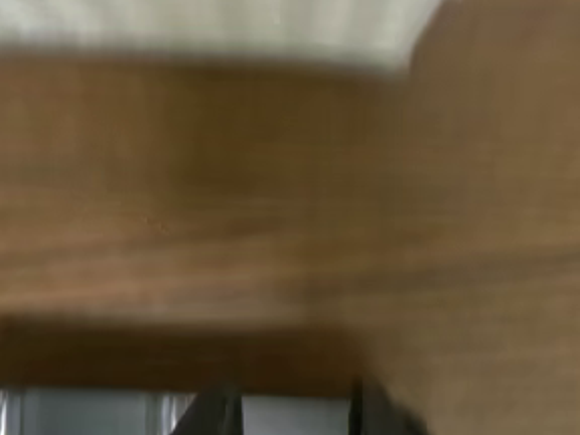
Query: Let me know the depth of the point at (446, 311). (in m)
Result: 0.274
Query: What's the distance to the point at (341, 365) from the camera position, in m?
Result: 0.269
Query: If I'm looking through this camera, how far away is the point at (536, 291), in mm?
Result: 276
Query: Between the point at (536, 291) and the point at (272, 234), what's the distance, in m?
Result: 0.113
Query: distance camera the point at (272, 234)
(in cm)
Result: 27.5
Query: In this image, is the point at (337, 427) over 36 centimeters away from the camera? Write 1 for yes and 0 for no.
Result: 0
